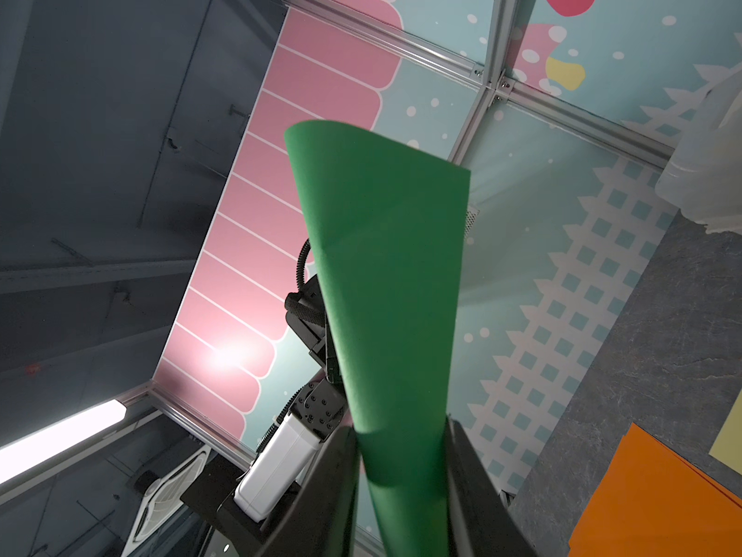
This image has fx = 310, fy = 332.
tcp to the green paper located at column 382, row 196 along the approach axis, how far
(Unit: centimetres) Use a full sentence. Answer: Along the tool axis, the green paper located at column 382, row 196 sits beyond the tool tip by 1.6 centimetres.
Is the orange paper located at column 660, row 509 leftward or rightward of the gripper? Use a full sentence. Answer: From the hand's current position, the orange paper located at column 660, row 509 is to the right.
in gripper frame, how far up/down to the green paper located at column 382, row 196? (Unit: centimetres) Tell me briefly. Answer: It's 6.8 centimetres up in the gripper's frame.
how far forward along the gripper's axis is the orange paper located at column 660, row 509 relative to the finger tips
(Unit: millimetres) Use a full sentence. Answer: Ignoring sideways offset, the orange paper located at column 660, row 509 is ahead of the fingertips along the gripper's pointing direction by 142 millimetres.
